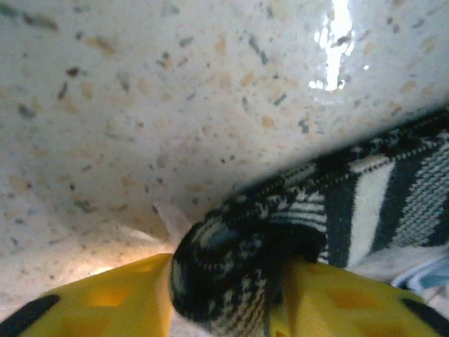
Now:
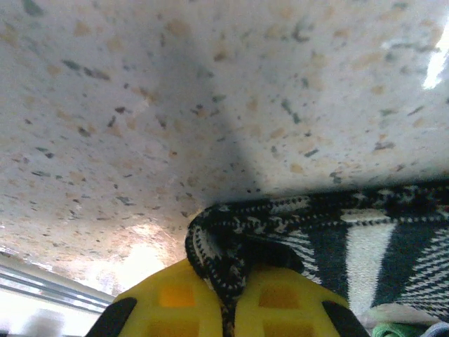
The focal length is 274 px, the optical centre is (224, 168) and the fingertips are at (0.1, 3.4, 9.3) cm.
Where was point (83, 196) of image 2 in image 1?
[28, 212]
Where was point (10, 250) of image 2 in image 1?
out of view
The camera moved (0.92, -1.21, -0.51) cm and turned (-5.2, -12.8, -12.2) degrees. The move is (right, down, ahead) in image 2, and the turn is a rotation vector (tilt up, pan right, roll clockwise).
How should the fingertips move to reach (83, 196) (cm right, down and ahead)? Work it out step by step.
Same point in image 1: (28, 212)
Lens distortion: small
Corrected for the turn = (28, 212) rotated by (5.2, 12.8, 12.2) degrees = (108, 152)
Disparity in y = 152 - 196 = -44 px
Pixels from centre = 152 - 168 = -16 px
Depth = (focal length * move down - pixels from centre * move ahead) / disparity = (274 * (-1.21) - (-16) * (-0.51)) / (-44) = (-331.54 - 8.16) / (-44) = -339.7 / (-44) = 7.7 cm
Right of the camera = (x - centre x) * depth / focal length = (83 - 224) * 7.7 / 274 = -4.0 cm
Down from the camera = (y - centre y) * depth / focal length = (196 - 168) * 7.7 / 274 = 0.8 cm
From the fingertips = (right, down, depth) - fingertips = (-4.0, 0.8, 7.7) - (0.1, 3.4, 9.3) = (-4.1, -2.6, -1.6) cm
If I closed now, would that point be between the fingertips? no
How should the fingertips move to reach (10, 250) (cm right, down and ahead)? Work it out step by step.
Same point in image 1: out of view, so can't triangulate
Estimated depth ≈ 12.3 cm
Right of the camera ≈ -9.7 cm
Down from the camera ≈ 3.8 cm
From the fingertips = (right, down, depth) - fingertips = (-9.7, 3.8, 12.3) - (0.1, 3.4, 9.3) = (-9.8, 0.4, 3.0) cm
If I closed now, would that point be between the fingertips? no
